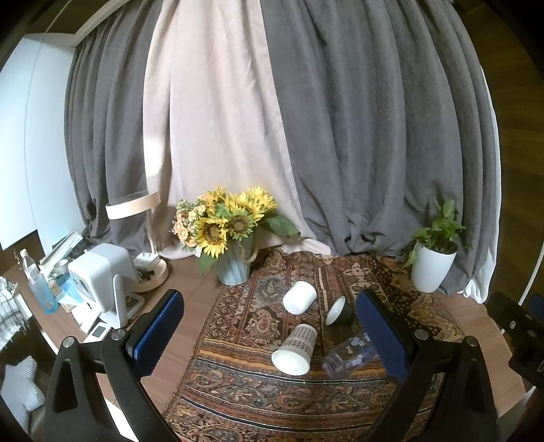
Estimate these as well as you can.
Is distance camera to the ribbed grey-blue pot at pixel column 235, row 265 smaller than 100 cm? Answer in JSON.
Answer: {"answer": true}
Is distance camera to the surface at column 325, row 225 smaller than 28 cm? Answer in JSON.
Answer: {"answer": false}
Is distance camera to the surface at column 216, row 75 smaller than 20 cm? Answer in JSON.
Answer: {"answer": false}
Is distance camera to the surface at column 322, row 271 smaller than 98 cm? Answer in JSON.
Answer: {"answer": true}
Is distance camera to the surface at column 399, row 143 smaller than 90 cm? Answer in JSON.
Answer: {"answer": true}
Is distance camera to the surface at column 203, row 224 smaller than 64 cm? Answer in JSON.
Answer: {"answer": true}
